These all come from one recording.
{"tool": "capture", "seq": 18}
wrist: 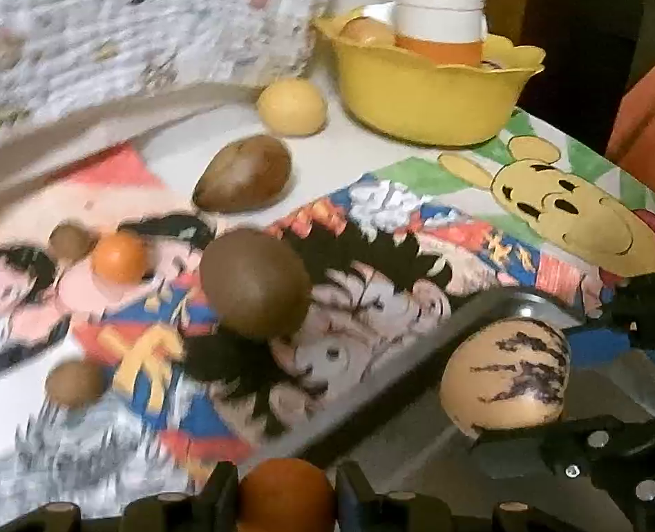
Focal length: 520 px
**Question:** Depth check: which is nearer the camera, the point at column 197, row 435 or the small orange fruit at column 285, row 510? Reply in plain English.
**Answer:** The small orange fruit at column 285, row 510 is in front.

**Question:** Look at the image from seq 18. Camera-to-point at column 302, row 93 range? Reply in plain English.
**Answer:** Estimated at 45 centimetres.

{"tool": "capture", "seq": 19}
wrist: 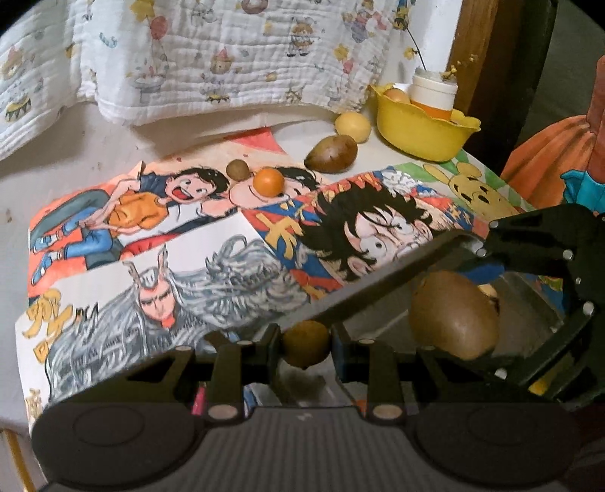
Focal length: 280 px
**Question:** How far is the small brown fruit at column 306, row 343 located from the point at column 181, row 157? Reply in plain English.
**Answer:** 31 centimetres or so.

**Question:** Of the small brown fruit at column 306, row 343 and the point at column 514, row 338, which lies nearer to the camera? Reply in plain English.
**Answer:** I'd say the small brown fruit at column 306, row 343.

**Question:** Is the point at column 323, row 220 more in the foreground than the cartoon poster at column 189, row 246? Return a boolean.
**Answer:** false

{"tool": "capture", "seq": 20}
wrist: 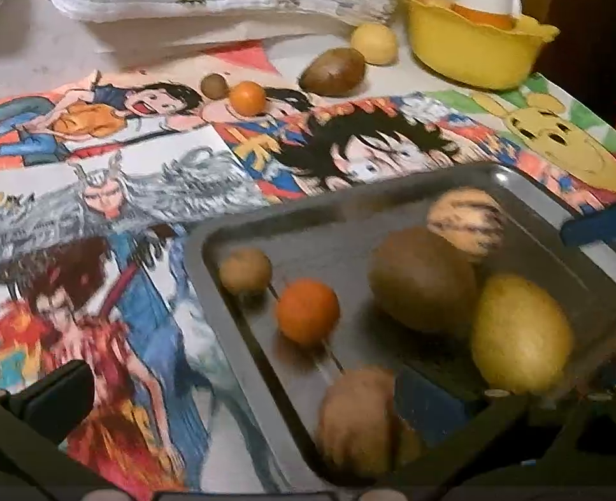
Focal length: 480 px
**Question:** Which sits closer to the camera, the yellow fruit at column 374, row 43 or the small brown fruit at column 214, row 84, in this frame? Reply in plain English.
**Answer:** Closer: the small brown fruit

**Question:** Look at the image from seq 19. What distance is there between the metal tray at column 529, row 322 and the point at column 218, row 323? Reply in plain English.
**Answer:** Around 31 centimetres.

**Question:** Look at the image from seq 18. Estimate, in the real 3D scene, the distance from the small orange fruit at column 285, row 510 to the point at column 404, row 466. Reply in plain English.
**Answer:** About 10 centimetres.

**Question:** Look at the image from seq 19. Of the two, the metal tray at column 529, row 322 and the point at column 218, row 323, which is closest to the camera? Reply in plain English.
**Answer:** The point at column 218, row 323 is the nearer one.

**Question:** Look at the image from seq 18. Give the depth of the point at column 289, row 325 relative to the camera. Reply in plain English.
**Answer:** That's 25 centimetres.

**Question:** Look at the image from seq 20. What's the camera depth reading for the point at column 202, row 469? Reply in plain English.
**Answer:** Roughly 19 centimetres.

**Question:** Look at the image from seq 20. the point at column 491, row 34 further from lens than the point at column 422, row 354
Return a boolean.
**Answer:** true

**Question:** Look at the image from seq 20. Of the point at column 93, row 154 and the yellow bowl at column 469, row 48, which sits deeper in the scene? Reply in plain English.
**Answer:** It's the yellow bowl at column 469, row 48.

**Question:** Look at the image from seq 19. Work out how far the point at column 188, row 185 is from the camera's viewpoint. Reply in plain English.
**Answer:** 31 centimetres from the camera.

